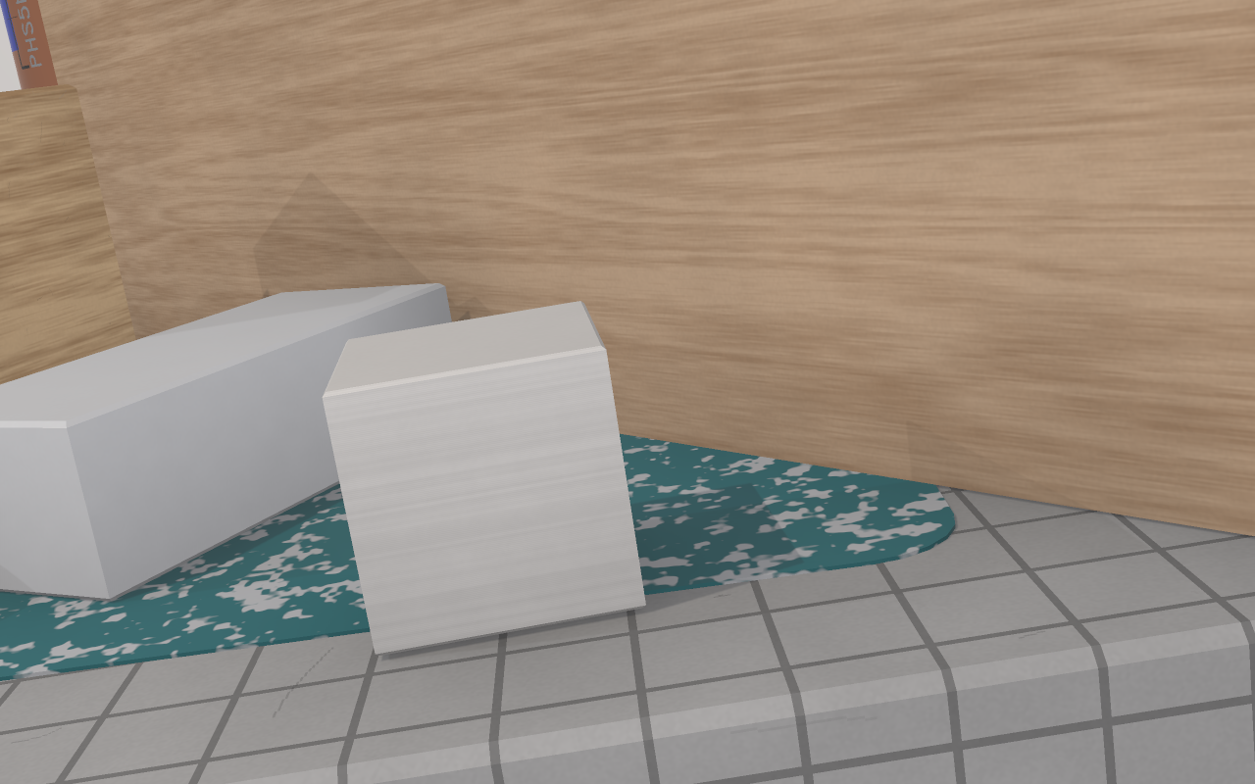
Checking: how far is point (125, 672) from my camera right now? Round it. 0.21 meters
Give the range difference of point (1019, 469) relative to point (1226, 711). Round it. 0.05 meters
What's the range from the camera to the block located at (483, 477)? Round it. 0.19 meters
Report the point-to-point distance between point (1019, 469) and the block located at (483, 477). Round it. 0.08 meters
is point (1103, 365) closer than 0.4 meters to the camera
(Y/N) Y
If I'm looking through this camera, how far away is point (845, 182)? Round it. 0.23 meters
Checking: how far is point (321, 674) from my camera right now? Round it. 0.20 meters
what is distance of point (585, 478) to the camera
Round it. 0.20 meters
